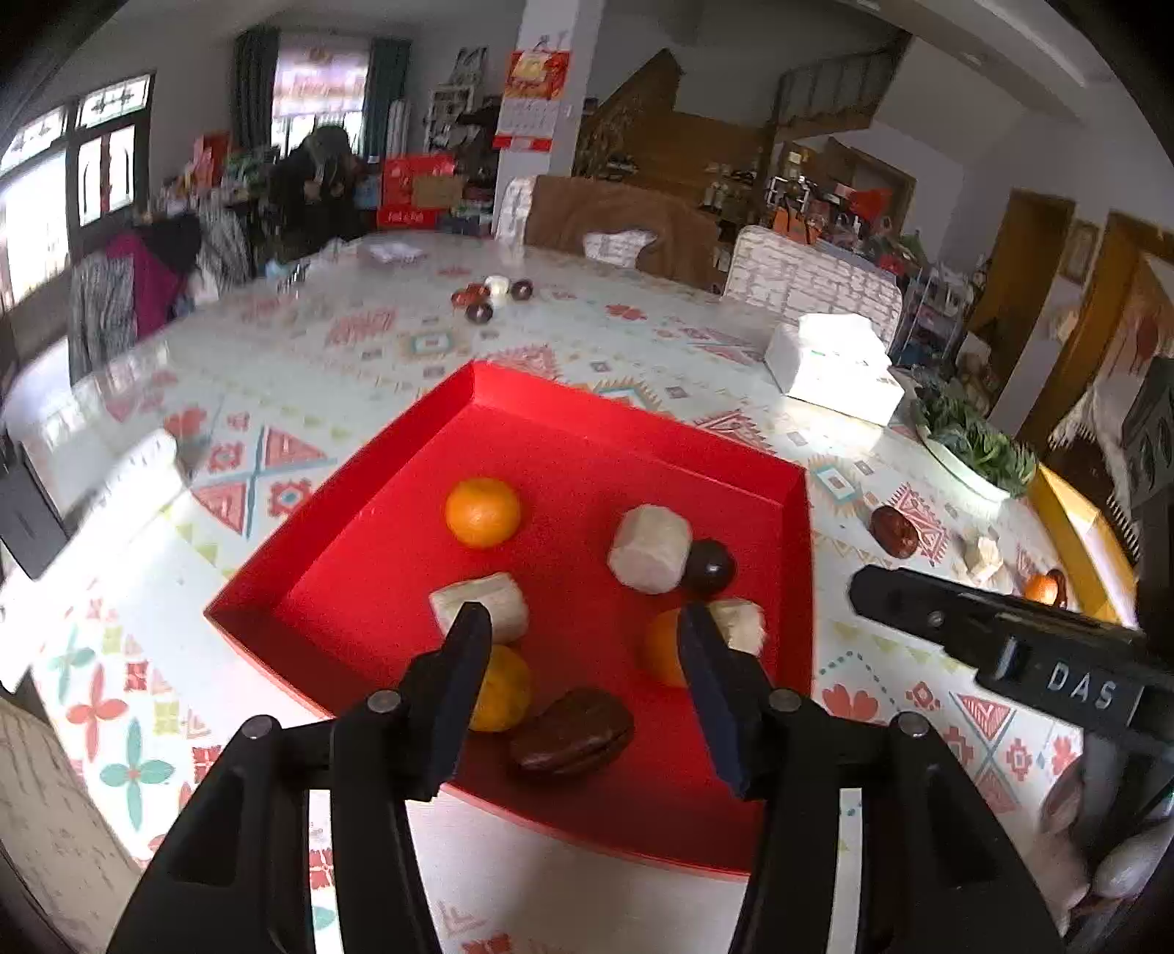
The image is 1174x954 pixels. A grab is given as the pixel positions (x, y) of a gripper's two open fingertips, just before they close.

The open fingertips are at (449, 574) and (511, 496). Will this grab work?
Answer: Yes

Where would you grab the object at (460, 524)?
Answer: [[426, 534], [539, 525]]

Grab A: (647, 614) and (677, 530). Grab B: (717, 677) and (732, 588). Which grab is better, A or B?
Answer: A

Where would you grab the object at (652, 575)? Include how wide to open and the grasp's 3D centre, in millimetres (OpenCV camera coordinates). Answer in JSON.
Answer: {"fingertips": [[589, 547], [744, 576]], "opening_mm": 83, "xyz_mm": [43, 34, 225]}

